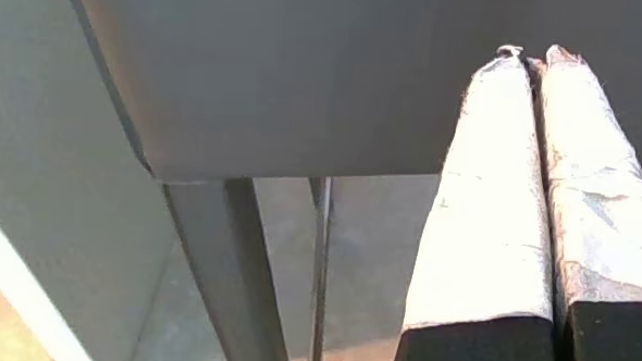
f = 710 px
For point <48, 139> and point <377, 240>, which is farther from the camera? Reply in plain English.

My answer is point <377, 240>.

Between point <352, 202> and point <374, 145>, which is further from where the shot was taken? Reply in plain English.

Point <352, 202>, by depth.

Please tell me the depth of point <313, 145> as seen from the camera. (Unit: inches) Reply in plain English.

16.6 inches.

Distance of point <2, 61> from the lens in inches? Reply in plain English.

Approximately 28.8 inches.

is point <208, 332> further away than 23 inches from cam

Yep

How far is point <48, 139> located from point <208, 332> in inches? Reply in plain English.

Best guess: 14.0 inches.

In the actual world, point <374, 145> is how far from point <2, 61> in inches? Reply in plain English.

I get 18.3 inches.

